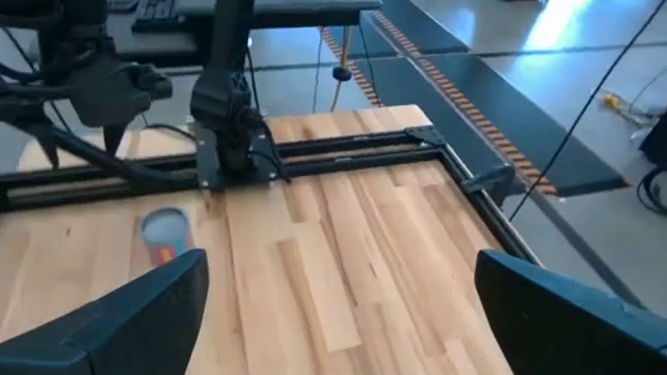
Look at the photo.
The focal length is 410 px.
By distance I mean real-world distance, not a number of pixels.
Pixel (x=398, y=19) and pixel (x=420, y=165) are 315.0 centimetres apart.
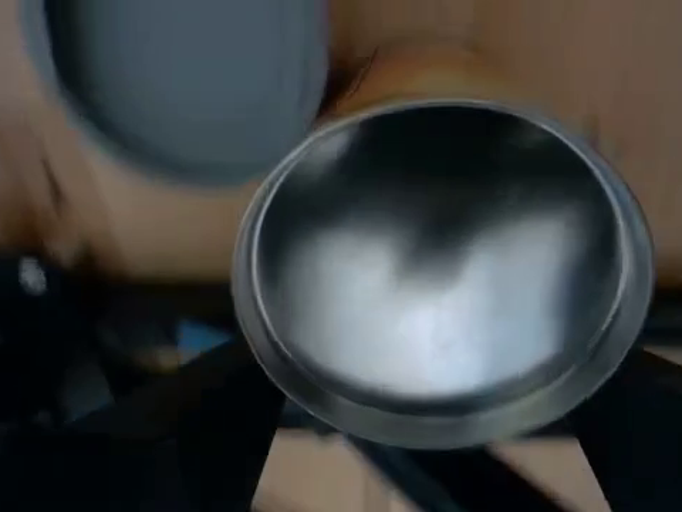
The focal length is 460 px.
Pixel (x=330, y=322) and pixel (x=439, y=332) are 2.0 centimetres apart.
